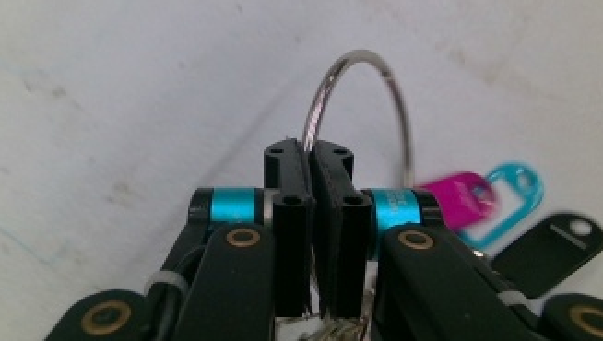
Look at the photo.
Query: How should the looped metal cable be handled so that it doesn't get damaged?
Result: Grip it firmly but gently, and avoid bending it sharply so it doesn't kink.
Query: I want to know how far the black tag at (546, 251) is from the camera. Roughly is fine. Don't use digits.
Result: One hundred seventy-nine millimetres.
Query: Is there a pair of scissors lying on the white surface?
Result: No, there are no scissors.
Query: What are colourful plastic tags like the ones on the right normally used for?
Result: They are normally used to label keys or other items so they can be told apart.
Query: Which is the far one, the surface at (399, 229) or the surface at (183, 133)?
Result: The surface at (183, 133).
